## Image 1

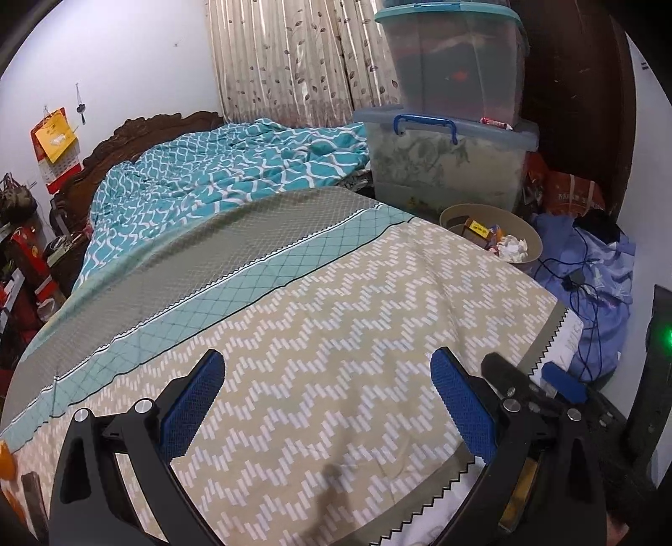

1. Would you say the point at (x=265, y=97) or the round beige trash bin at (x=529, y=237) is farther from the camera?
point at (x=265, y=97)
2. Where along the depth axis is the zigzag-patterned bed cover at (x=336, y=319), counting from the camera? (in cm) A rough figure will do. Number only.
29
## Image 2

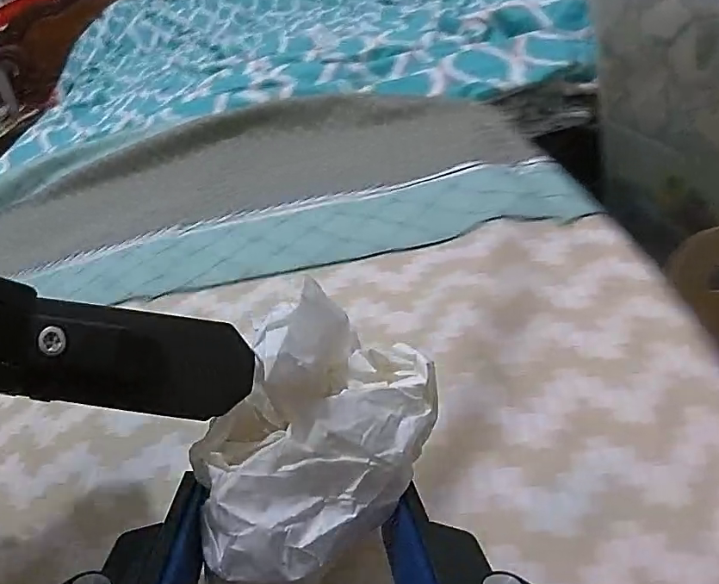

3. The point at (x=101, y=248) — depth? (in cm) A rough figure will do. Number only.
37
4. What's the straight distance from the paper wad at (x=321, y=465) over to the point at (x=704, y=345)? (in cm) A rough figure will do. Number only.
18
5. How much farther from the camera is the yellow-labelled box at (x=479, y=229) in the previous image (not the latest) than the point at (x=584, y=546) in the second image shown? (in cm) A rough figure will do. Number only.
28
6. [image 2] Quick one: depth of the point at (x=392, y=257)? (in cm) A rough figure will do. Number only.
28
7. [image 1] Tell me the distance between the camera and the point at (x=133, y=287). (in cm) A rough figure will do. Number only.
41
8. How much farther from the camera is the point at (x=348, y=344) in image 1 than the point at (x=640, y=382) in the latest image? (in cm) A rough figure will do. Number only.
7
